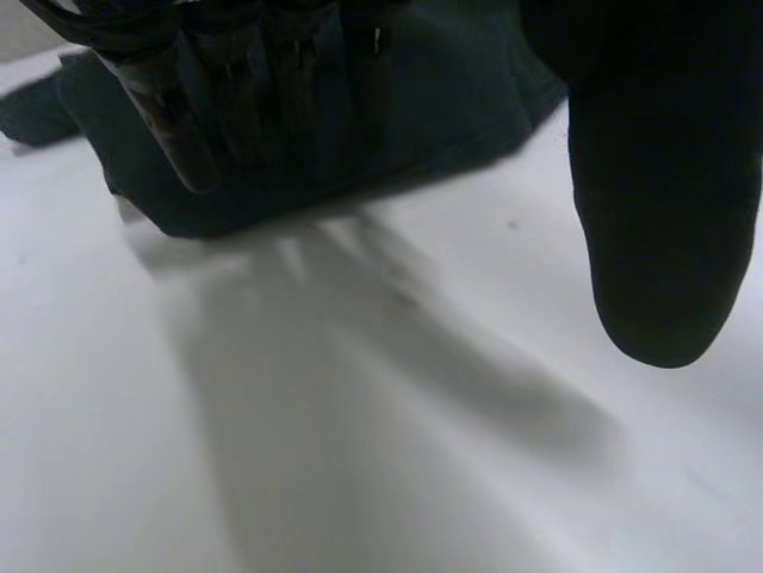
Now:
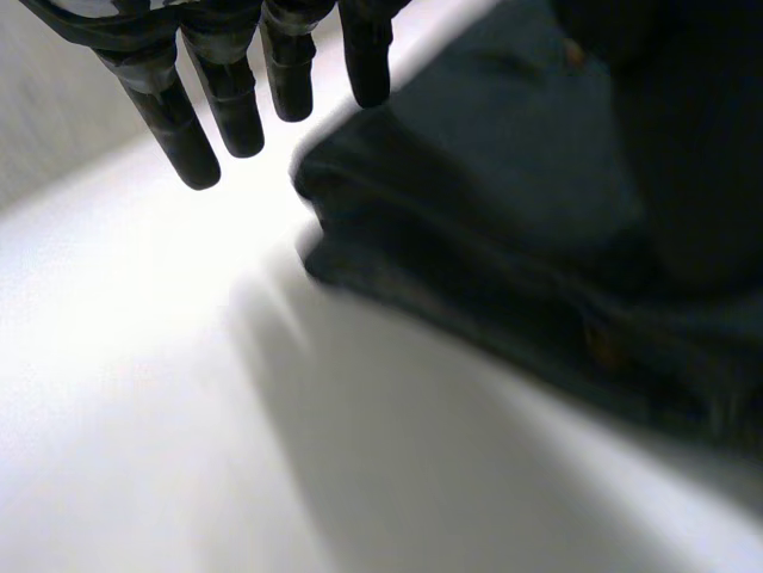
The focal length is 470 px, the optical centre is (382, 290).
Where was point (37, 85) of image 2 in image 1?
out of view
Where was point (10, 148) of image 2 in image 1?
out of view
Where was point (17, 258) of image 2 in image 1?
out of view
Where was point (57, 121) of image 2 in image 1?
out of view
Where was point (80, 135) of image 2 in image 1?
out of view
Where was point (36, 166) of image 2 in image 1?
out of view
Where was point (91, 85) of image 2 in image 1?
out of view
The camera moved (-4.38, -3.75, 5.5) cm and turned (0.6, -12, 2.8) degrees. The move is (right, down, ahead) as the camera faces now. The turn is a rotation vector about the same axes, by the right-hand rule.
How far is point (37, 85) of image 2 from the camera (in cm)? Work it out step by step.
In image 1: out of view, so can't triangulate
Depth ≈ 52.7 cm
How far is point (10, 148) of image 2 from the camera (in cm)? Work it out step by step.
In image 1: out of view, so can't triangulate
Depth ≈ 54.1 cm
